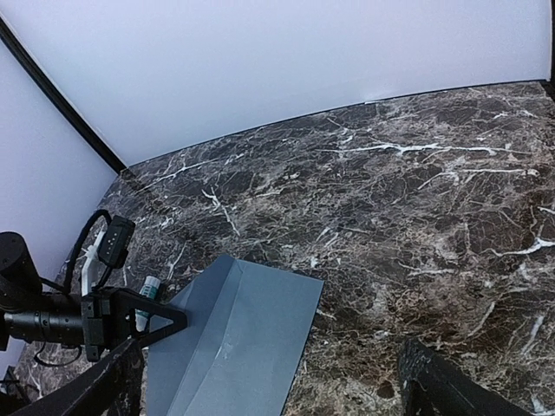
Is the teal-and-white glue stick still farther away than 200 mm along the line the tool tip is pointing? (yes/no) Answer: Yes.
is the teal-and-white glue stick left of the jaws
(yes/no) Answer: Yes.
